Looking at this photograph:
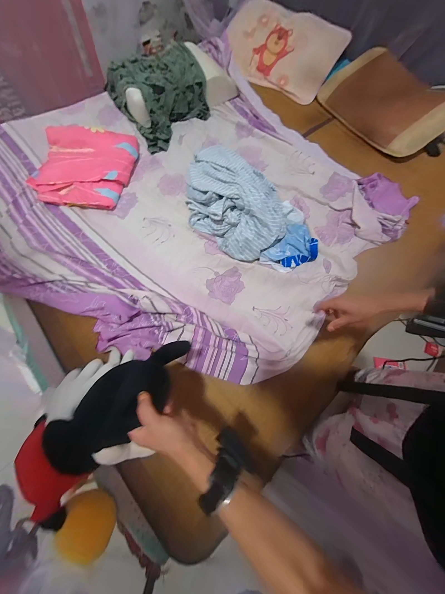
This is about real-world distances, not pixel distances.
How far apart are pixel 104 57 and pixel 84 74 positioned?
0.649 ft

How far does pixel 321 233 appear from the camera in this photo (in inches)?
34.73

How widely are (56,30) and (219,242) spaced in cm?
180.4

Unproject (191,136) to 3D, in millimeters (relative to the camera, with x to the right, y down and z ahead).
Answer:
(-160, -837, 1074)

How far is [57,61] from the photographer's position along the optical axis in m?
1.359

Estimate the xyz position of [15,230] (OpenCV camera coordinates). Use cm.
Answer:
(-79.5, -25.6, 79.4)

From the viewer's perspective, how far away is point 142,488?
0.544m

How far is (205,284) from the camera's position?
0.779 meters

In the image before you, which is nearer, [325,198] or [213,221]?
[213,221]

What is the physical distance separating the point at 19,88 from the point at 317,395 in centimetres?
241.1

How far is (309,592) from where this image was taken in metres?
0.212

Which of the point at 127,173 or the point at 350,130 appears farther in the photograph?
the point at 350,130

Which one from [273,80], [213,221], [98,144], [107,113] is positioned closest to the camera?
[213,221]

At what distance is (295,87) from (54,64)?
156.9 cm

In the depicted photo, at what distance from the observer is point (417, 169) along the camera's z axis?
105.0 centimetres

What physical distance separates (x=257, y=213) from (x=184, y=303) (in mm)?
414

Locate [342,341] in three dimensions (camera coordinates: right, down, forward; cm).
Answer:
(40.7, 15.2, 69.9)

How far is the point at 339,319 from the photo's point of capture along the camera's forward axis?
0.474m

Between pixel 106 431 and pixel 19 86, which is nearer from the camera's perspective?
pixel 106 431

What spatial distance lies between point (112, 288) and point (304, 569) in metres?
0.764

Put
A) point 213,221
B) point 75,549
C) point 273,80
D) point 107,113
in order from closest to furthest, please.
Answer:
point 75,549, point 213,221, point 107,113, point 273,80

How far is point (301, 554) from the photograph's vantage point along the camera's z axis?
0.241 metres

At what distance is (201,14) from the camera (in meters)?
1.166
